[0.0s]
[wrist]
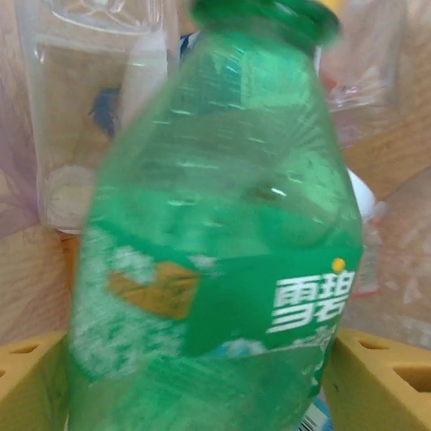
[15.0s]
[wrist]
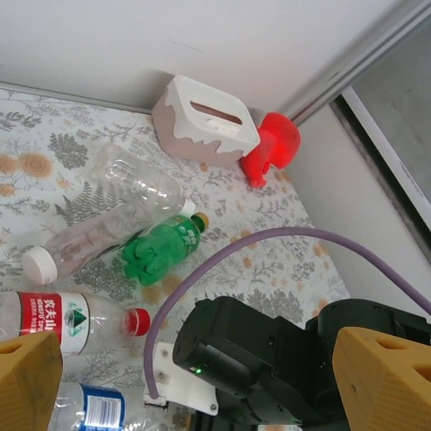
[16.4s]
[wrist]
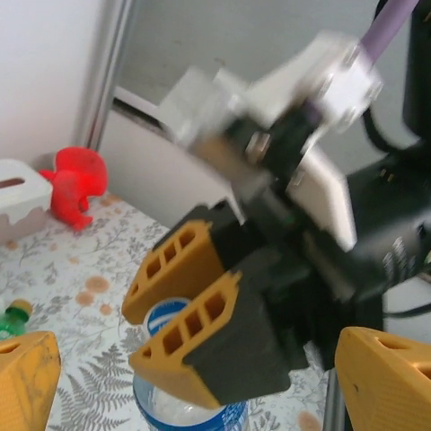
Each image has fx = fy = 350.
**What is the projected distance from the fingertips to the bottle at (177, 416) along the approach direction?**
Around 4.5cm.

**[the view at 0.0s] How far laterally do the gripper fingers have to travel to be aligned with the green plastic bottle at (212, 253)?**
Right: 0.2cm.

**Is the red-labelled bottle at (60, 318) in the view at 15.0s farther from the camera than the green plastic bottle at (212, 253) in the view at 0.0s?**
Yes.

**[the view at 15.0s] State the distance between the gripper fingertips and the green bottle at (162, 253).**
Around 36.3cm.

